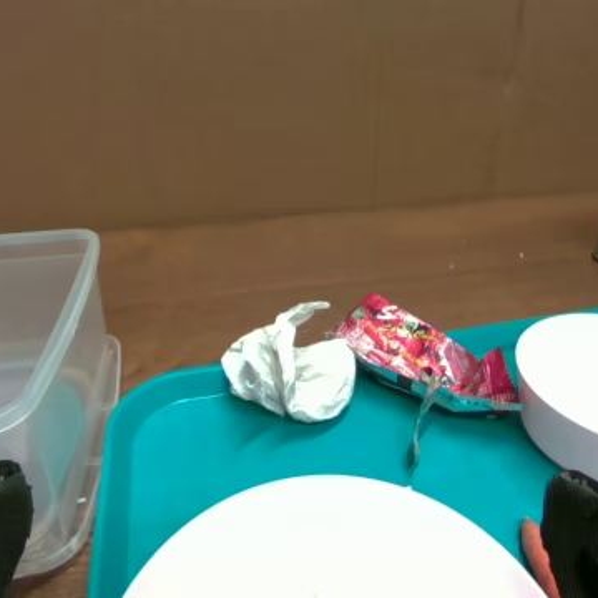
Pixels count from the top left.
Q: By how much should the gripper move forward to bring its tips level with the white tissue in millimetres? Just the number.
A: 201
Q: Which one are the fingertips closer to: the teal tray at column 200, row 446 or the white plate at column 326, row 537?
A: white plate
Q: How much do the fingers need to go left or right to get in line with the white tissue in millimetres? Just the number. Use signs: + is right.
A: +5
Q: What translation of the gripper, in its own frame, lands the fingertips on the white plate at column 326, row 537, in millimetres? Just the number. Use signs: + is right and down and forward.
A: [+19, +147, +114]
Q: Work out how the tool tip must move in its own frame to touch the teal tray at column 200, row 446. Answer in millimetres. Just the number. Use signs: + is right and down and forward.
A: [-53, +150, +183]
